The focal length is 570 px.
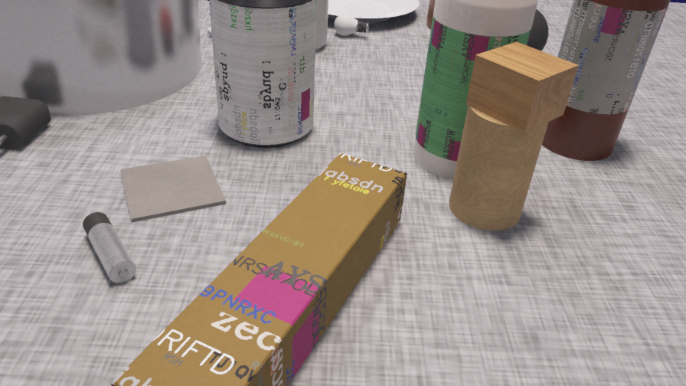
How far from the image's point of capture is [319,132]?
0.452 meters

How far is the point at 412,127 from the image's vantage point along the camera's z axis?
46.7cm

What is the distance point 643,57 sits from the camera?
1.298 feet

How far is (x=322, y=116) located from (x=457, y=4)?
0.163 metres

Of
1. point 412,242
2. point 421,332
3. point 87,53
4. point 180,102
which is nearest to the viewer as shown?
point 421,332

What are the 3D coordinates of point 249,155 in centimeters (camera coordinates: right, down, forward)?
(-6.8, -2.7, 41.7)

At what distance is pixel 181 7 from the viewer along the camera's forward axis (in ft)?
1.535

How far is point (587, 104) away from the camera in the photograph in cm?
41.4

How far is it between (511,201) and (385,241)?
8.2 cm

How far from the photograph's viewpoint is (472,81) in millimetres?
328

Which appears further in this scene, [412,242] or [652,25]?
[652,25]

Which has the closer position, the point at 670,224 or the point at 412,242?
the point at 412,242

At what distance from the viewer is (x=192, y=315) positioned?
0.788 ft

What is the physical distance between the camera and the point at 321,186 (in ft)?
1.062

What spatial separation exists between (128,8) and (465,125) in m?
0.264

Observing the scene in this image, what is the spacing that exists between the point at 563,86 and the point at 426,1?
18.81 inches

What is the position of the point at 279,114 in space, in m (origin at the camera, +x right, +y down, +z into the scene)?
(-0.045, -0.056, 0.410)
